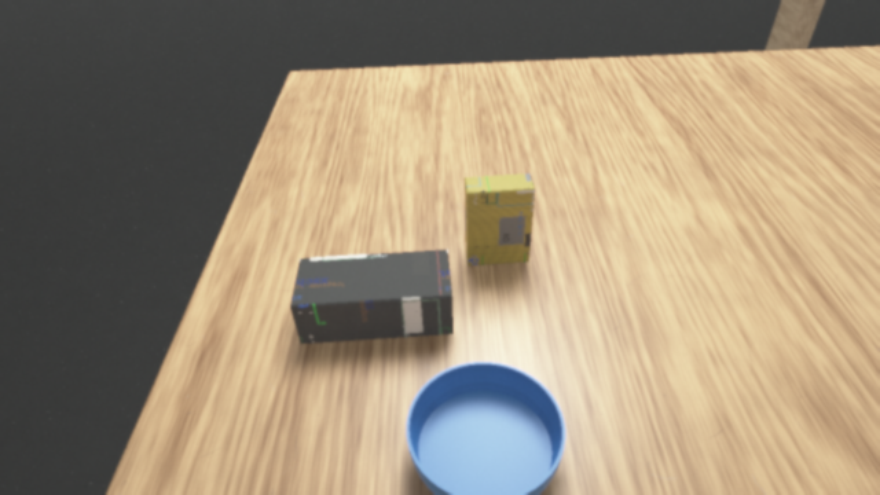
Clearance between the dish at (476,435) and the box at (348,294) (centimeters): 3.9
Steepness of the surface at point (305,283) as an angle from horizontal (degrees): 0
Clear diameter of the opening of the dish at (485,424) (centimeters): 6.9
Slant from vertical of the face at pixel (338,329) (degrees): 0
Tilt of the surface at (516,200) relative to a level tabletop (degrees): 90
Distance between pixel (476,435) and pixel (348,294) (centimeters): 10.1
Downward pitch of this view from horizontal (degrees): 40
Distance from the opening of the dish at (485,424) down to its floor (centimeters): 1.9
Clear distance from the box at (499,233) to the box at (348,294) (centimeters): 2.2
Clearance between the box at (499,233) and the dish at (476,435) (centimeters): 9.6
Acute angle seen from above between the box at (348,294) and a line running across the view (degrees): 3
